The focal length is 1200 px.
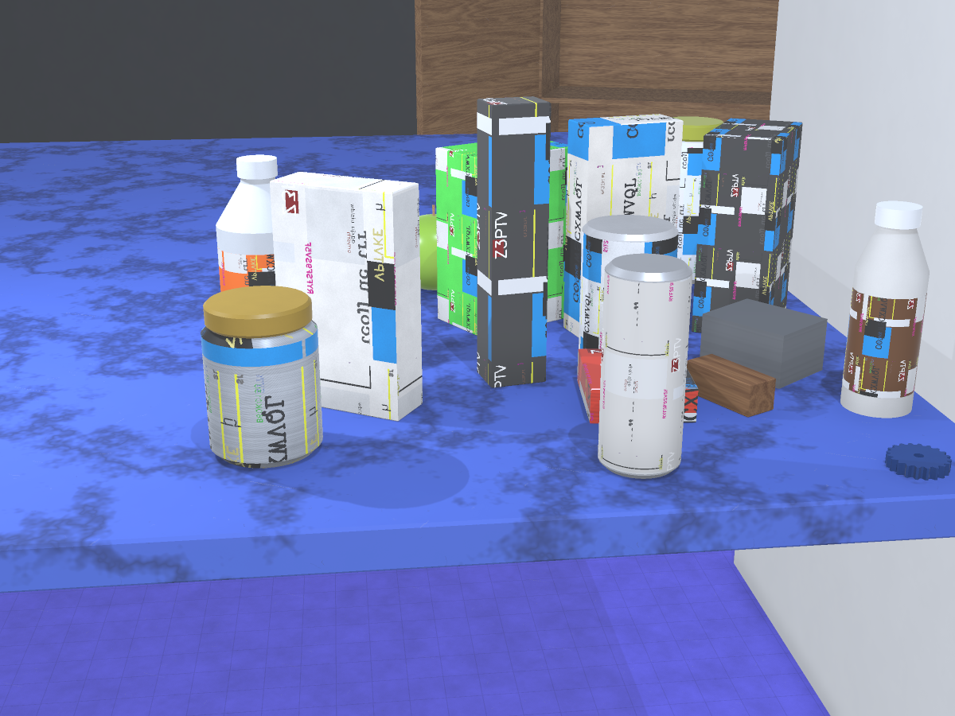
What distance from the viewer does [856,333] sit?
0.84m

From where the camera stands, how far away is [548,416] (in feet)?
2.79

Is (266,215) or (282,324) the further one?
(266,215)

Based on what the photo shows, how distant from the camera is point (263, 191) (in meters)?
0.89

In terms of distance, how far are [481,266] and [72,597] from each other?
1638 millimetres

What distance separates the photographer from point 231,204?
2.950 feet

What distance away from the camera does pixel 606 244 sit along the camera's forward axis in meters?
0.90

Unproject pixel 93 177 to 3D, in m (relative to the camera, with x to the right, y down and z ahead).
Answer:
(-0.534, -0.252, 1.669)

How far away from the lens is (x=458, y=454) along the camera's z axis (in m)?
0.79

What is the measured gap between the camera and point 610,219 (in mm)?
942

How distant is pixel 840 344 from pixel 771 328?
12.6cm

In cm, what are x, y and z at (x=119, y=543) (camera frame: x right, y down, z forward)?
(-20.2, 10.5, 67.9)

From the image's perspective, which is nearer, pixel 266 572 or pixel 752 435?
pixel 266 572

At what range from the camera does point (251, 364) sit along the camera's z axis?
2.426 ft

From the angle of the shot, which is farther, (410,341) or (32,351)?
(32,351)

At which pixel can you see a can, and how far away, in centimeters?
(644, 364), 72.4 centimeters

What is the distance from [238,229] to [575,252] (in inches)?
11.03

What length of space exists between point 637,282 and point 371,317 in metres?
0.20
